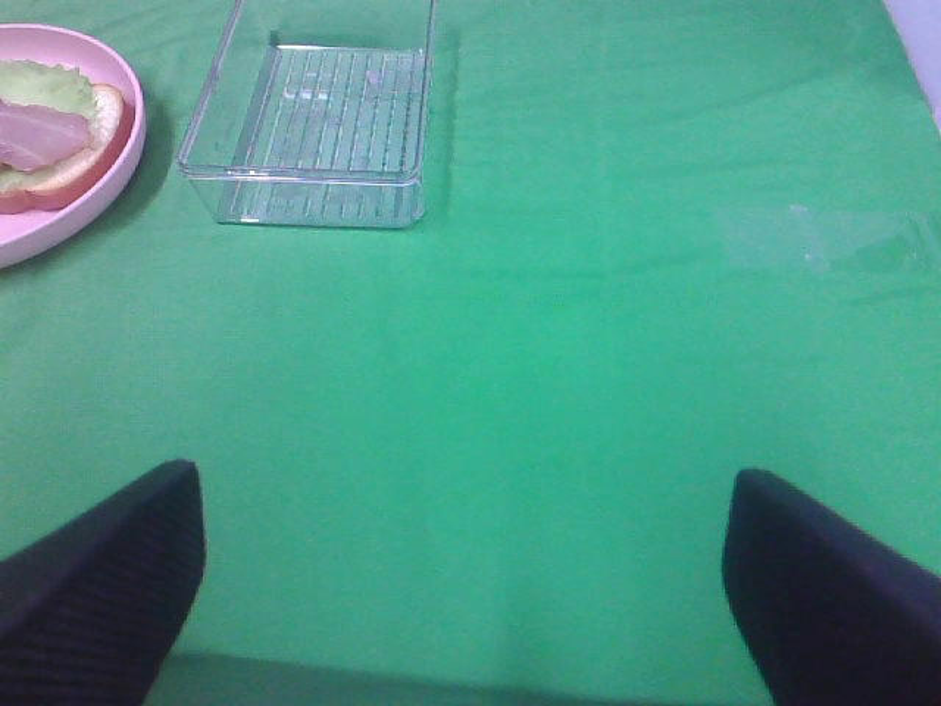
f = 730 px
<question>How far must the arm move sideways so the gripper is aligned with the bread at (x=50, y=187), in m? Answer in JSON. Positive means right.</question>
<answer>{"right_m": -0.230}</answer>
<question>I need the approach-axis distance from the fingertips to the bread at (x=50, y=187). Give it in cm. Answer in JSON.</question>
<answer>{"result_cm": 32.2}</answer>
